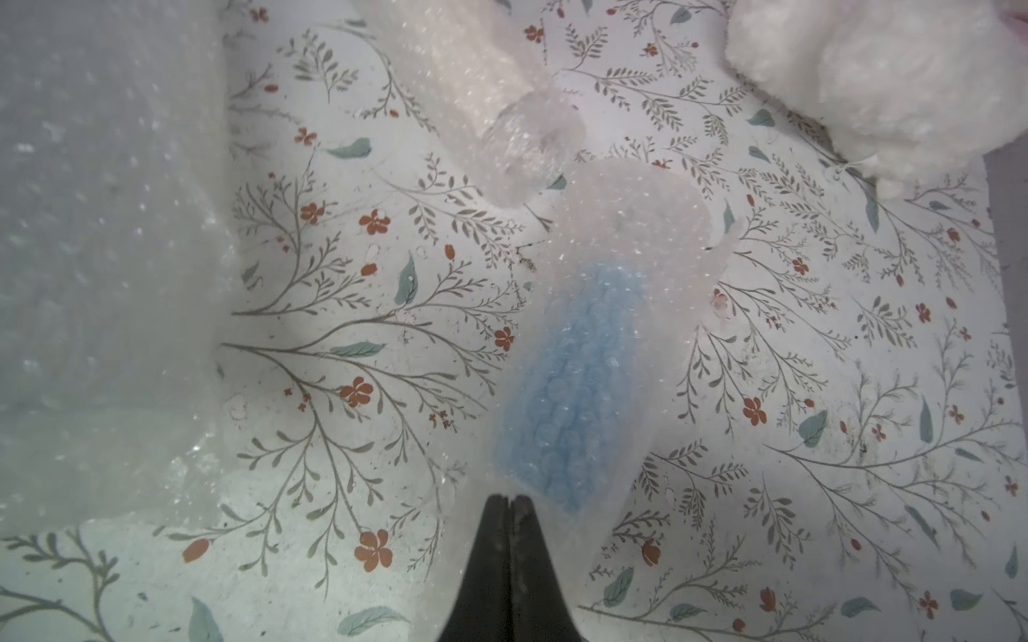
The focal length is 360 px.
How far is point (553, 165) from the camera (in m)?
0.242
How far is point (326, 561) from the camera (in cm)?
17.7
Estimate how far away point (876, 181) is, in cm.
32.4
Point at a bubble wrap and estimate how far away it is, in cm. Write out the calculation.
Location: (512, 132)
Endpoints: (424, 113), (526, 40)
Apparent span = sqrt((526 - 424)^2 + (113 - 40)^2) = 125 px
Real span: about 7.2 cm
Depth = focal length * real span / apparent span = 360 * 7.2 / 125 = 20.7 cm
